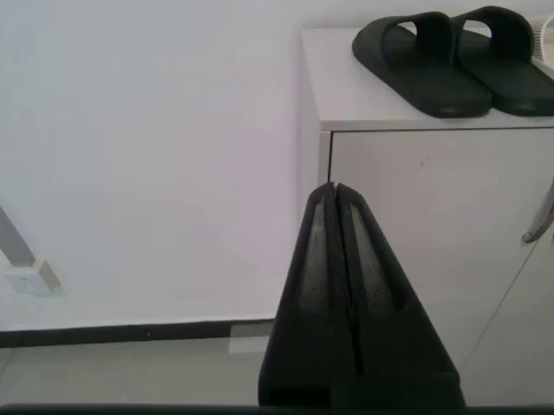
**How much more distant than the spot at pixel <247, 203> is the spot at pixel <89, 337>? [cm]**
25.7 cm

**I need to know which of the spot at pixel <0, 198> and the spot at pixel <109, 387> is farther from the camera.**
the spot at pixel <109, 387>

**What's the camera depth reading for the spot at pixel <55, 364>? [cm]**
102.9 cm

